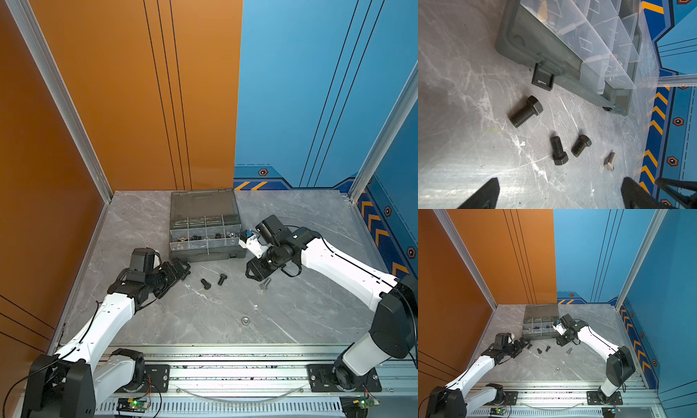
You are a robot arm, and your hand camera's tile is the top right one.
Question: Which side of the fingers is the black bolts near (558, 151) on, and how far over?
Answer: 0.2 centimeters to the left to line up with the black bolts near (558, 151).

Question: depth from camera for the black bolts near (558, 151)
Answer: The camera is 20.5 centimeters from the black bolts near (558, 151).

